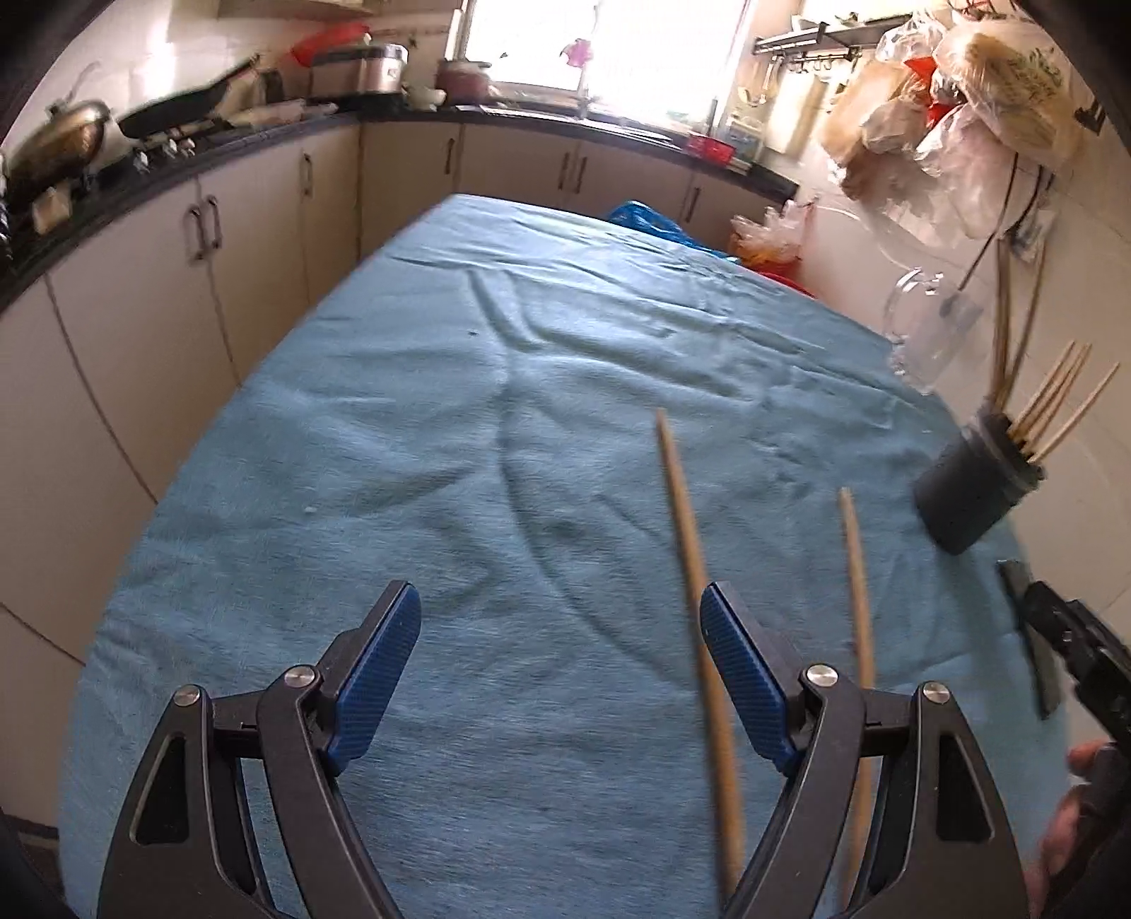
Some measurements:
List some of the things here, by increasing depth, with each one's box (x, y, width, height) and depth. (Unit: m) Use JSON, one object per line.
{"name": "wooden chopstick", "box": [656, 409, 90, 499], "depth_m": 0.106}
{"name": "blue plastic bag", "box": [606, 201, 133, 61], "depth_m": 0.782}
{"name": "white plastic bag", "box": [731, 200, 80, 69], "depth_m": 0.972}
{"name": "red plastic basket", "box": [685, 134, 51, 31], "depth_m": 1.085}

